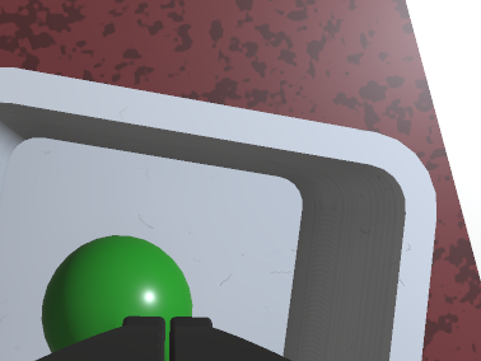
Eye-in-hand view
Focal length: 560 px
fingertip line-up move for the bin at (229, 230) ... Right 19 millimetres, up 14 millimetres.
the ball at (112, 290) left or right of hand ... Left.
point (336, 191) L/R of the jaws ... Right.
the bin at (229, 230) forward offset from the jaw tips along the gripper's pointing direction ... 49 millimetres.
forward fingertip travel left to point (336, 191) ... 26 millimetres.
